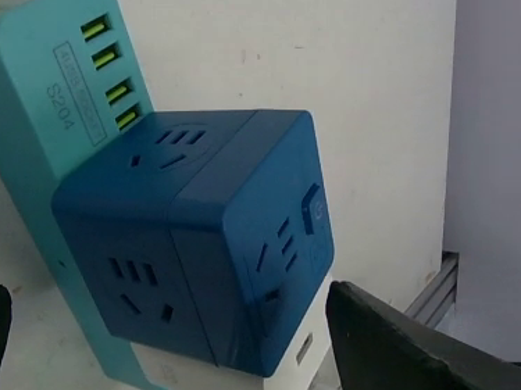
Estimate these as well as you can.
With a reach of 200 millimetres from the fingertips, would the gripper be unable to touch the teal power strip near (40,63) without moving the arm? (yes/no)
no
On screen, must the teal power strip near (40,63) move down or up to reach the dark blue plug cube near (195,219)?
down
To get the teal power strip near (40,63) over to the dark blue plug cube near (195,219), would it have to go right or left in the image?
right
